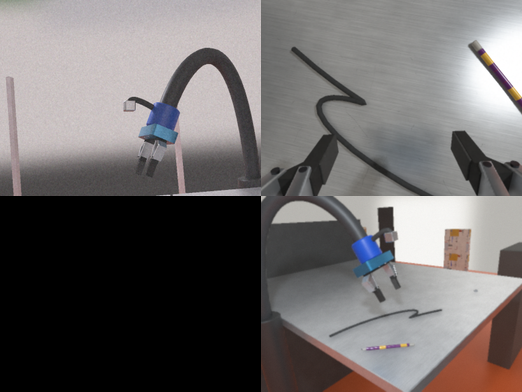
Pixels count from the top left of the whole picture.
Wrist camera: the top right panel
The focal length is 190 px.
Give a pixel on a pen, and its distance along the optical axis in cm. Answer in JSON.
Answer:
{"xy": [507, 84], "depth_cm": 22.3}

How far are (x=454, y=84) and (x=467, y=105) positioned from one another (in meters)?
0.030

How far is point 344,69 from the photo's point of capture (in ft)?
0.818

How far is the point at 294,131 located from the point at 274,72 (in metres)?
0.083

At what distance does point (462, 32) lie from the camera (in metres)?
0.242

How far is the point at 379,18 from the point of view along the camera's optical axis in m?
0.253

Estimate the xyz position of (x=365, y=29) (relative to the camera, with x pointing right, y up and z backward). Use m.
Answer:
(-0.034, 0.090, -0.253)

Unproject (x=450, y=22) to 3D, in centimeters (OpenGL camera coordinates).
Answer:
(7.5, 9.5, -24.5)

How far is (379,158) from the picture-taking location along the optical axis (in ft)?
0.765

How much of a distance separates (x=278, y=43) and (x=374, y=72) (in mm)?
137

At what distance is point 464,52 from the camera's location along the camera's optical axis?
239mm

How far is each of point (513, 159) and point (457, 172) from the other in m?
0.065

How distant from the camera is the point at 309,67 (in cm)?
25.4

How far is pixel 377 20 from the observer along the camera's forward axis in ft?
0.831

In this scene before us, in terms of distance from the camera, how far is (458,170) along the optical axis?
22.4cm
